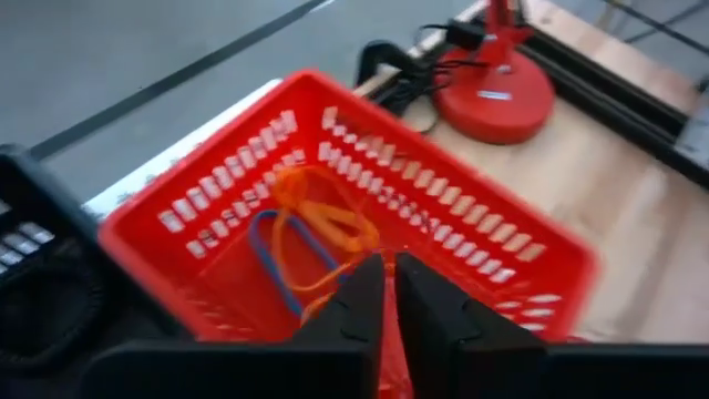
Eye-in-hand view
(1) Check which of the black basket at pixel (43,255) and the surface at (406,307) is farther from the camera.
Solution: The black basket at pixel (43,255)
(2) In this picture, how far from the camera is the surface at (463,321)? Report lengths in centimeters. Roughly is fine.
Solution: 6 cm
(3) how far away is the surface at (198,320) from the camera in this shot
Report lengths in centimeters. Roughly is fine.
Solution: 11 cm
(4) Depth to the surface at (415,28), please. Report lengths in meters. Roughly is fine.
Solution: 1.84 m
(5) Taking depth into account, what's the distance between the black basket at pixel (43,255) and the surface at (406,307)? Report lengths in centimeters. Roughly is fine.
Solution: 17 cm
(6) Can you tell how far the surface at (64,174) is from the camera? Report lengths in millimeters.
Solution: 1273 mm
